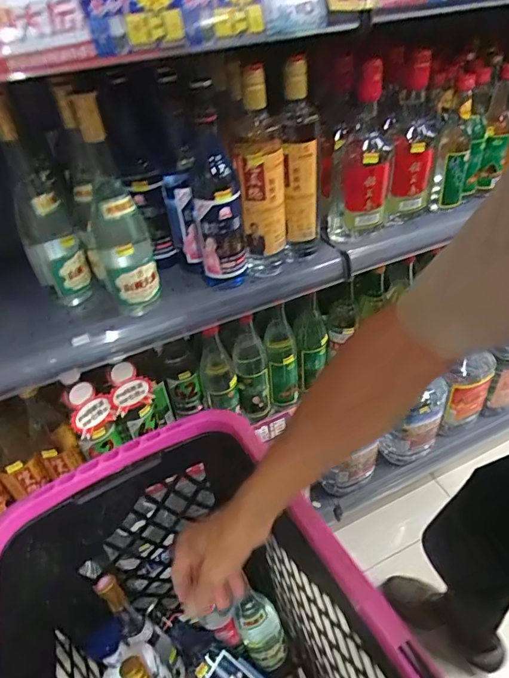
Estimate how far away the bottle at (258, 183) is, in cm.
59.4
